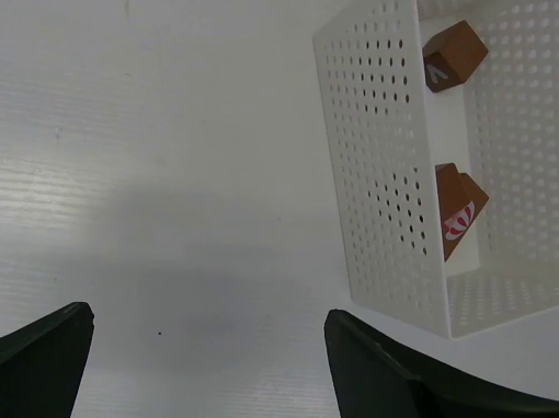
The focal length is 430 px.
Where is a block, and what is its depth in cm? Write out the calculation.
Position in the image: (456, 51)
Edges: (435, 36), (466, 80)
Size in the image = sqrt((466 - 435)**2 + (80 - 36)**2) = 54 px
Physical size ~ 3.9 cm
Depth = focal length * physical size / size in the image = 430 * 3.9 / 54 = 31.1 cm
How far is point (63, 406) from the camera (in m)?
0.12
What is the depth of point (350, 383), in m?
0.12
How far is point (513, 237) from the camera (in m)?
0.32
